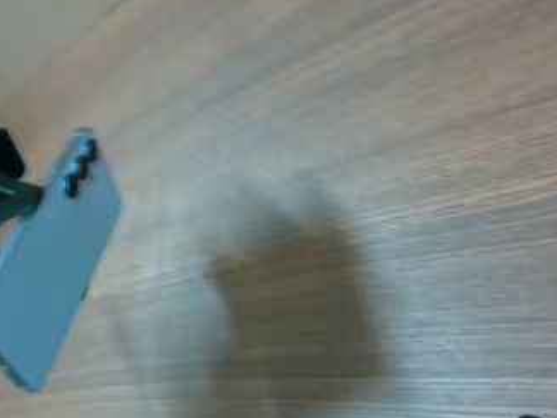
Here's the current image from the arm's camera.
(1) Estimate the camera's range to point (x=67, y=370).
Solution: Point (x=67, y=370) sits about 19.7 in away.
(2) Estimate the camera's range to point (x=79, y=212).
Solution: Point (x=79, y=212) sits about 12.5 in away.
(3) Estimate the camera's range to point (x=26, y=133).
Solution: Point (x=26, y=133) sits about 30.4 in away.
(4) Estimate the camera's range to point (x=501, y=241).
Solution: Point (x=501, y=241) sits about 11.0 in away.
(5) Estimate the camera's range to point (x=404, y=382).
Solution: Point (x=404, y=382) sits about 11.3 in away.
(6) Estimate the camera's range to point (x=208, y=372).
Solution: Point (x=208, y=372) sits about 14.9 in away.
